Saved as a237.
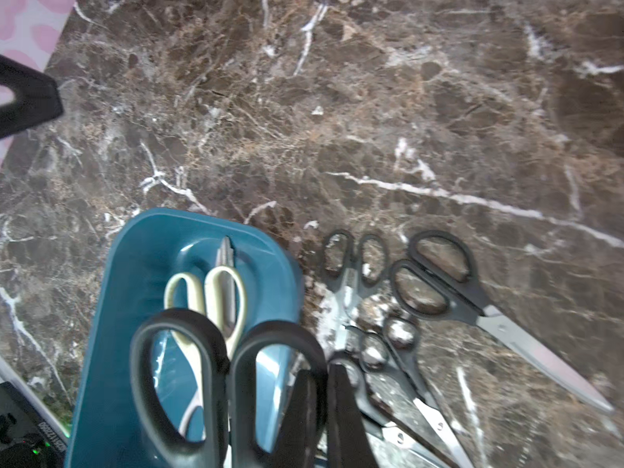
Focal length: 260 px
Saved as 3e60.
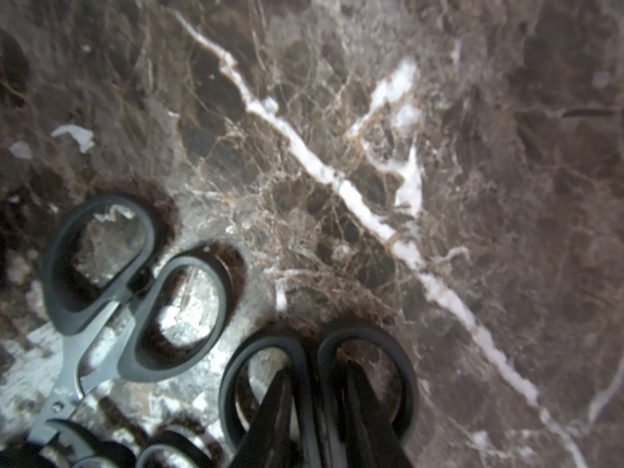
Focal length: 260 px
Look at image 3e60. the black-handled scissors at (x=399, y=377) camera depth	4 inches.
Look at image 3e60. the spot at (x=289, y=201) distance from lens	3 inches.
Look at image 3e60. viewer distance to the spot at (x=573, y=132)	3 inches.
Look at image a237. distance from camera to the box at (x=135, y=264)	9 inches.
